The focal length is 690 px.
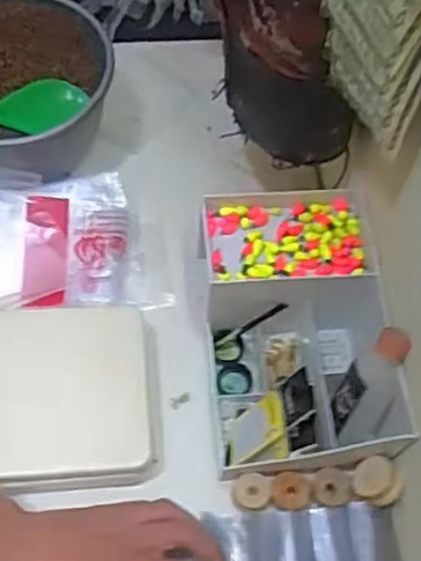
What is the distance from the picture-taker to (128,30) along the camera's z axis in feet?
2.733

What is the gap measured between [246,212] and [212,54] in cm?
28.9

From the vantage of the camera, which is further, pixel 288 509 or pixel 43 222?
pixel 43 222

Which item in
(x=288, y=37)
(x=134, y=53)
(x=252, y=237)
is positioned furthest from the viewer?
(x=134, y=53)

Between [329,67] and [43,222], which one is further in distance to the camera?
[43,222]

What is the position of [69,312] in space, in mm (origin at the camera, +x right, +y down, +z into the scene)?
(-124, 29, 602)

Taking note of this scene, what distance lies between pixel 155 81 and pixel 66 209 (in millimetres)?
212

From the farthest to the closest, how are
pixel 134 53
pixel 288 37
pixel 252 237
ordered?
pixel 134 53, pixel 252 237, pixel 288 37

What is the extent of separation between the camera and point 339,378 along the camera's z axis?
578mm

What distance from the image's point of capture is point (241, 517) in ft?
1.821

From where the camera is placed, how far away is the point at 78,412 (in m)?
0.559

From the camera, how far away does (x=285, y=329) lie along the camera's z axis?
64.9cm

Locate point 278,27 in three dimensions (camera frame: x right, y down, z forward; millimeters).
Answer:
(49, -186, 533)

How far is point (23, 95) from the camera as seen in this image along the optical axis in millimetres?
679

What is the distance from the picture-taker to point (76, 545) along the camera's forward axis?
456 mm

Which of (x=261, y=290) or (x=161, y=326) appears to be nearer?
(x=261, y=290)

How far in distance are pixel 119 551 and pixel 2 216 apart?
348 millimetres

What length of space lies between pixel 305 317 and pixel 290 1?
273 mm

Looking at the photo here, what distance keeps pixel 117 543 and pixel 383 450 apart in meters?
0.230

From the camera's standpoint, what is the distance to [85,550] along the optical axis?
45.6 cm

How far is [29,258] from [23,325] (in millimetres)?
77

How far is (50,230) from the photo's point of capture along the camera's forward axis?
658mm

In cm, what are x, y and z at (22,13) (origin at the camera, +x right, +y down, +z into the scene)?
(-18.4, -25.9, 69.4)
